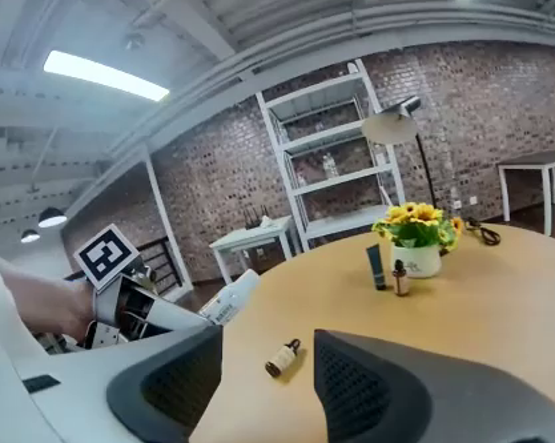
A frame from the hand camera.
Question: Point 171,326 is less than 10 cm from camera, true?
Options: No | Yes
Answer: No

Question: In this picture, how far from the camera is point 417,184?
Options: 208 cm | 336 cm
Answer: 208 cm

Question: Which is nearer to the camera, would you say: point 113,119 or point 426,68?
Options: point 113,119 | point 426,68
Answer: point 426,68

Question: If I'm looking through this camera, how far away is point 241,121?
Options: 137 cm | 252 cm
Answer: 252 cm

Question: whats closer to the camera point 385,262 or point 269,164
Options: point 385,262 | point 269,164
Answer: point 385,262

